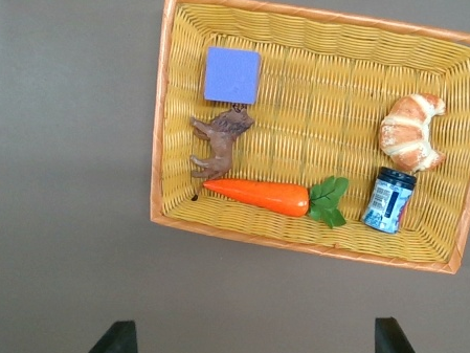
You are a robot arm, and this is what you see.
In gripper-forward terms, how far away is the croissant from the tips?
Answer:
13.5in
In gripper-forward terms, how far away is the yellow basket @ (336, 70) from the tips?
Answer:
15.3in
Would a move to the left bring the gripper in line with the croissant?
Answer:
Nope
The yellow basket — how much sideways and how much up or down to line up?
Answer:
Right 3.3in, then up 6.2in
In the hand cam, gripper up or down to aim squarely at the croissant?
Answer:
Up
